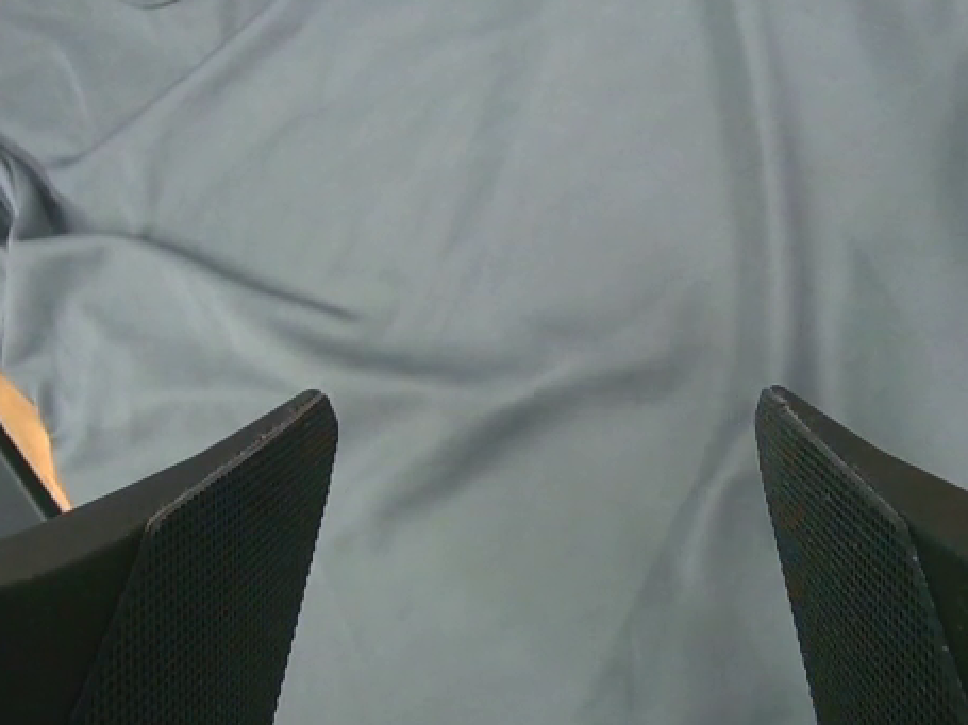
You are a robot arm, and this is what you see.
How far are the gripper fingertips from the grey cloth at x=532, y=120?
(a) 0.185 metres
(b) 0.121 metres
(c) 0.052 metres
(d) 0.079 metres

(a) 0.185 metres

